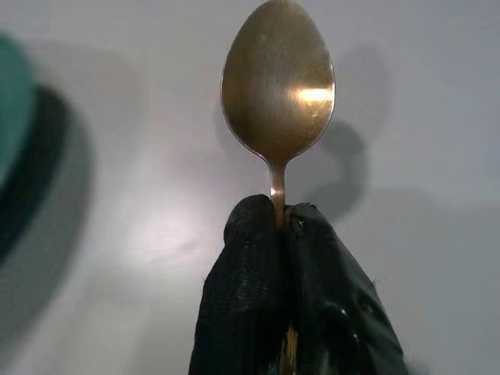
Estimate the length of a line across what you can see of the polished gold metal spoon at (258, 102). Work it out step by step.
Physical size ≈ 4.1 cm
Endpoints: (221, 86), (323, 131)
Size in the image = √((323 − 221)² + (131 − 86)²) = 111 px
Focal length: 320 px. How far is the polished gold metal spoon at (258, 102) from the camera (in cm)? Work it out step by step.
Depth = focal length × physical size / size in the image = 320 × 4.1 / 111 = 11.8 cm
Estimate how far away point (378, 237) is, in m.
0.134
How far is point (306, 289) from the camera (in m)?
0.063
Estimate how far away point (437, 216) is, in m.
0.136
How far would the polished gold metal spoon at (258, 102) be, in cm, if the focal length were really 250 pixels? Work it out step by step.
Depth = focal length × physical size / size in the image = 250 × 4.1 / 111 = 9.2 cm
